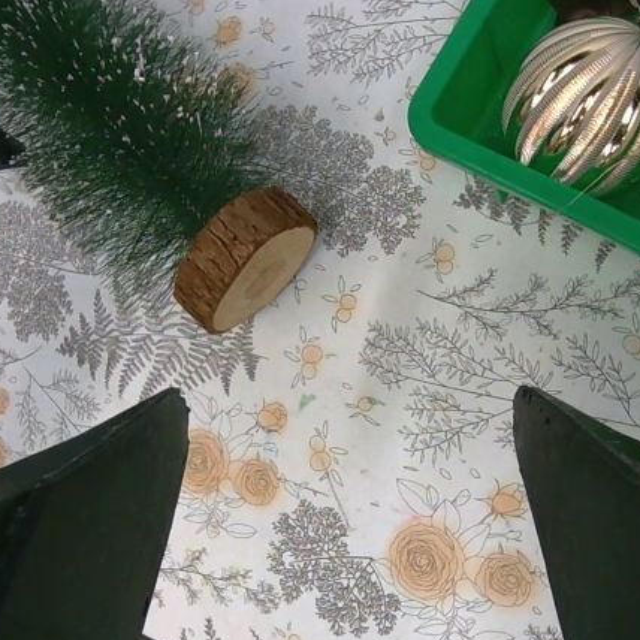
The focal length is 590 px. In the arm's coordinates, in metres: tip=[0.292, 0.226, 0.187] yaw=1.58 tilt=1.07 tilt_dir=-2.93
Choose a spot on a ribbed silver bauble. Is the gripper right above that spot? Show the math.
Ribbed silver bauble: pixel (591, 102)
Spot straight below the gripper: (468, 414)
Gap right in the picture: about 0.068 m
Gap up in the picture: about 0.120 m
Picture right, in the arm's axes = (cos(yaw), sin(yaw)) = (cos(1.58), sin(1.58)) = (-0.009, 1.000)
Picture up, in the arm's axes = (-sin(yaw), cos(yaw)) = (-1.000, -0.009)
Move = gap right * picture right + gap up * picture up = 0.068 * (-0.009, 1.000) + 0.120 * (-1.000, -0.009) = (-0.121, 0.067) m
New position = tip + move = (0.292, 0.226) + (-0.121, 0.067) = (0.171, 0.293) m
Distance to move = sqrt((-0.121)^2 + 0.067^2) = 0.138 m
Lined up (within 0.02 m)? 0.138 >= 0.02, so no
